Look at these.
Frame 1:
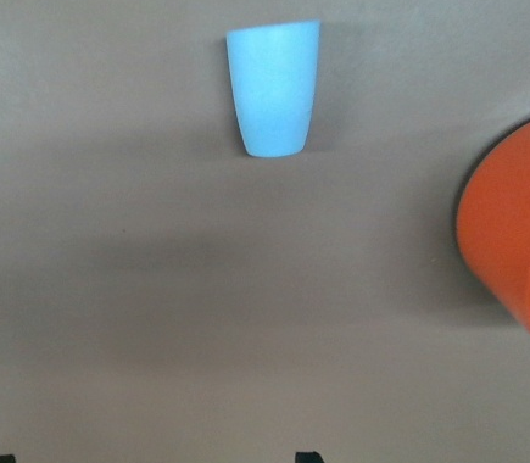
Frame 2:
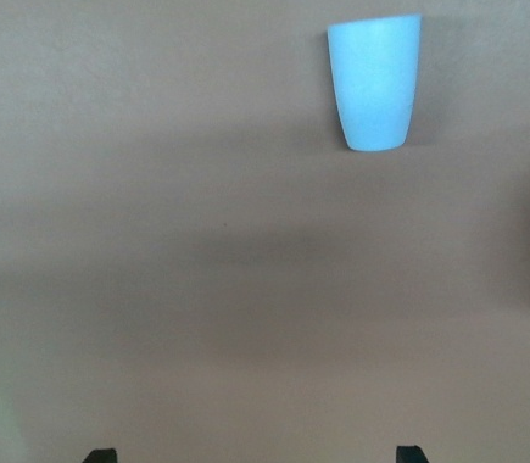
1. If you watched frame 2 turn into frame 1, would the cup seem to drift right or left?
left
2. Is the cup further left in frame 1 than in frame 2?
yes
